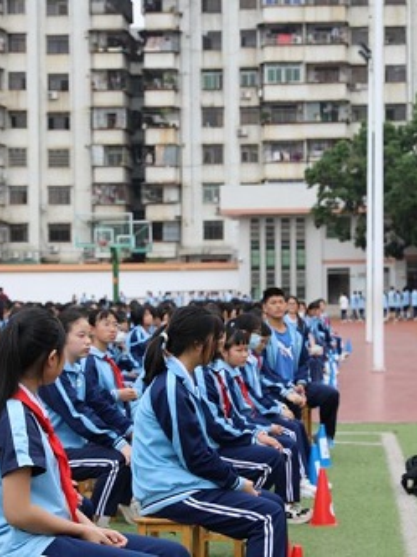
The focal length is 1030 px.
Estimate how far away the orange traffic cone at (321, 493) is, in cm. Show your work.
Endpoints: (325, 468), (315, 526)
Actual span ≈ 36.9 cm
Span in pixels = √((325 - 315)² + (526 - 468)²) = 59 px
Depth = focal length · actual span / span in pixels = 1030 · 36.9 / 59 = 644.2 cm
